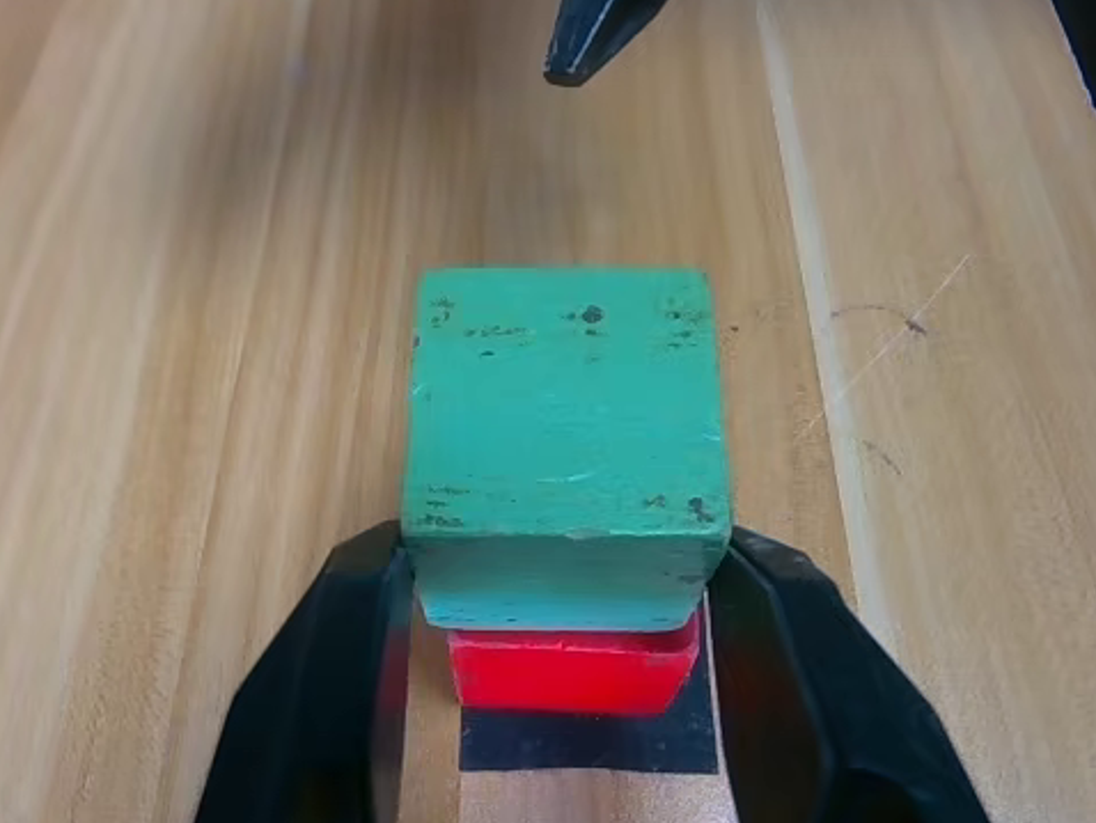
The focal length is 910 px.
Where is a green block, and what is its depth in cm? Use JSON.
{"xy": [560, 445], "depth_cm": 10.7}
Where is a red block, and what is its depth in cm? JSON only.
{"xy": [574, 670], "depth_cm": 15.0}
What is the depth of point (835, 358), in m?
0.214
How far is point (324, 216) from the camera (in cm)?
24.0
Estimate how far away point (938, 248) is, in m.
0.230
